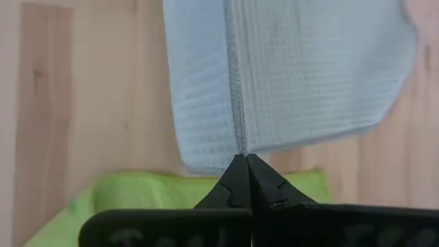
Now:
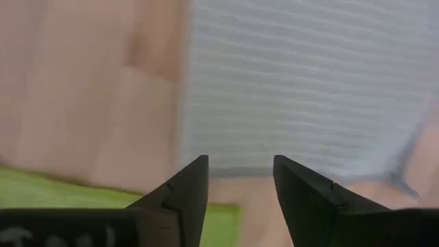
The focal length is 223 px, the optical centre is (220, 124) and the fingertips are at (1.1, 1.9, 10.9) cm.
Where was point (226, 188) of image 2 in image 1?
[309, 154]
